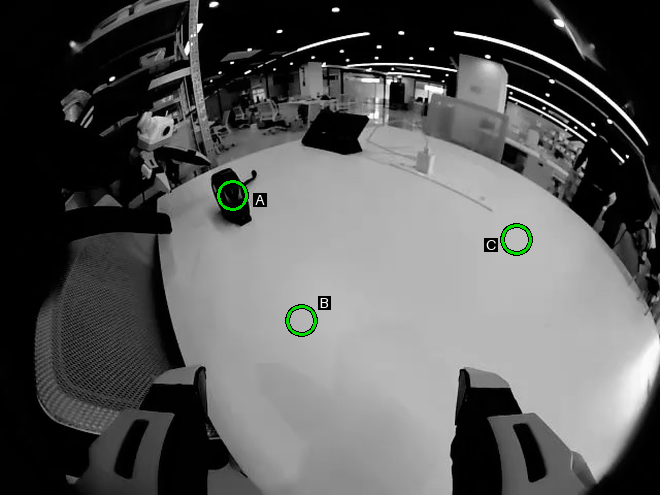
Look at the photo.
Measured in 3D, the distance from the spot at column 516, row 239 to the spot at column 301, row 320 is 38.6 centimeters.
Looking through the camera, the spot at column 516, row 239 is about 29.2 centimeters away.
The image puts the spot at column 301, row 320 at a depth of 21.6 centimeters.
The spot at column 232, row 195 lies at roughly 33.3 centimeters from the camera.
